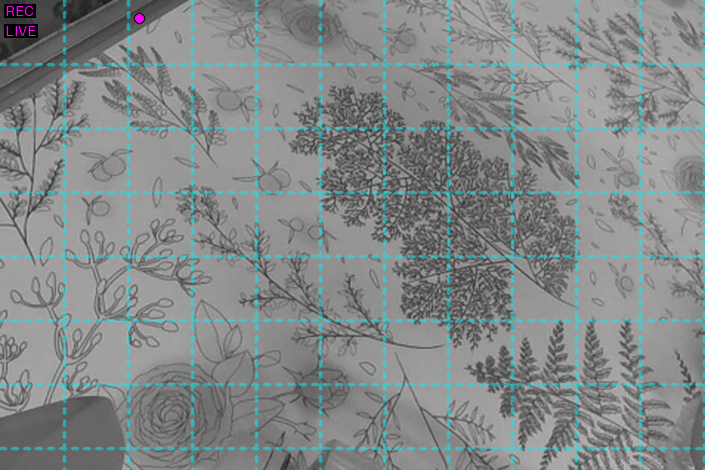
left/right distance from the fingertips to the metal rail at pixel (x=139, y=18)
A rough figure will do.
Left 13 centimetres
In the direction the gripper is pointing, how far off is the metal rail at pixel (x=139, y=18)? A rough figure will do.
Roughly 24 centimetres
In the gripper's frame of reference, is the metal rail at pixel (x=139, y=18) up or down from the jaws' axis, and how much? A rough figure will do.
Up 3 centimetres
